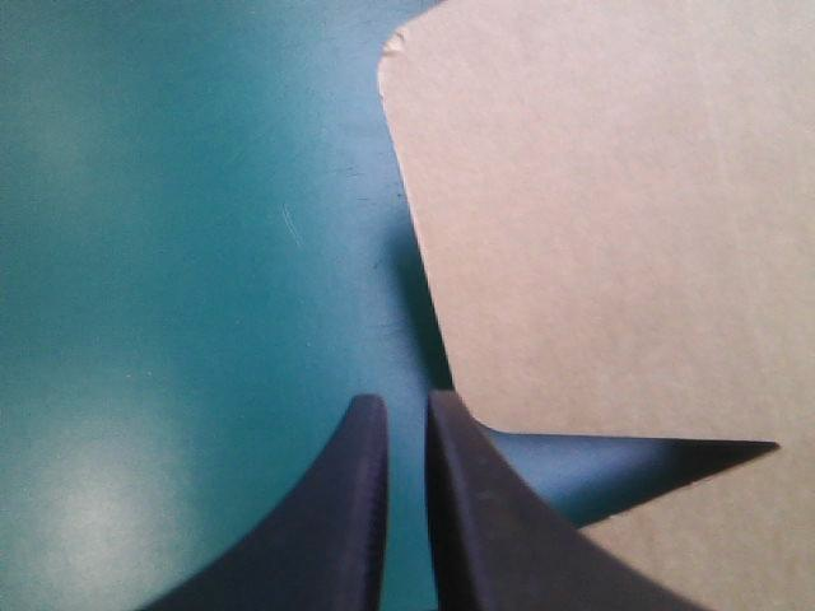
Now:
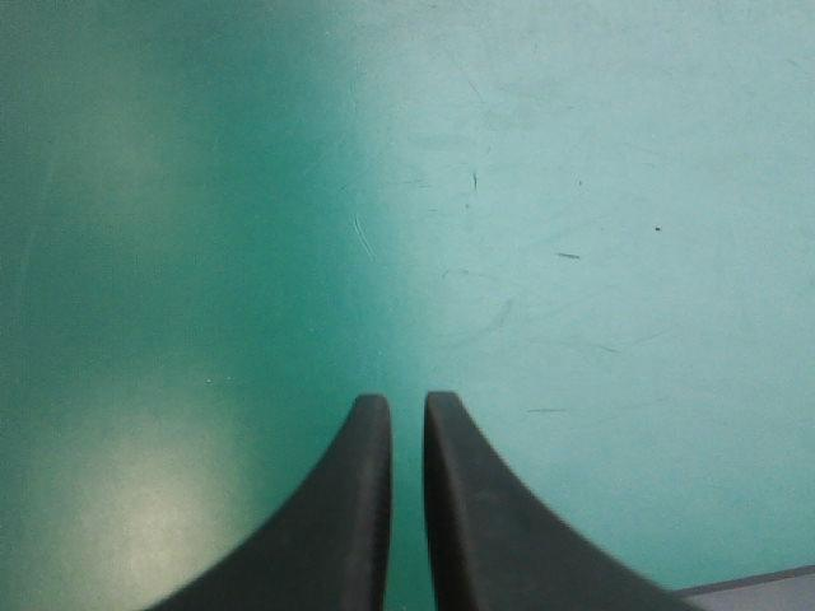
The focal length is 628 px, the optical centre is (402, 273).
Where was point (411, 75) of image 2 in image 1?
[343, 59]
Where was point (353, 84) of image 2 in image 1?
[282, 67]
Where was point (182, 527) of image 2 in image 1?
[102, 528]
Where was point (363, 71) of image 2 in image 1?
[293, 54]
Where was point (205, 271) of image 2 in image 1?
[125, 262]
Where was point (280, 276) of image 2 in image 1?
[205, 267]
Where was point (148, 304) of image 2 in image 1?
[63, 297]
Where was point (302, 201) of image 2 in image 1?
[228, 189]
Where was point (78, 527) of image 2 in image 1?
out of view
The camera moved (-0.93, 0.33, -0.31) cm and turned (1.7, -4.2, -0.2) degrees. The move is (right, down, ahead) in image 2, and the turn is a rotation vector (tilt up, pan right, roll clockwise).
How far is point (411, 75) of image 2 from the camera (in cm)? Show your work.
In image 1: (343, 59)
Lens distortion: small
Corrected for the turn = (343, 59) rotated by (-1.7, 4.2, 0.2) degrees = (390, 80)
Shift in x = 390 − 411 = -21 px
Pixels from centre = 390 − 402 = -12 px
Depth = (focal length × move right − pixels from centre × move ahead) / shift = (628 × (-0.93) − (-12) × (-0.31)) / (-21) = (-584.04 − 3.72) / (-21) = -587.76 / (-21) = 28.0 cm
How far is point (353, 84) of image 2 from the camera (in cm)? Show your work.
In image 1: (282, 67)
Lens distortion: small
Corrected for the turn = (282, 67) rotated by (-1.7, 4.2, 0.2) degrees = (331, 89)
Shift in x = 331 − 353 = -22 px
Pixels from centre = 331 − 402 = -71 px
Depth = (focal length × move right − pixels from centre × move ahead) / shift = (628 × (-0.93) − (-71) × (-0.31)) / (-22) = (-584.04 − 22.01) / (-22) = -606.05 / (-22) = 27.5 cm
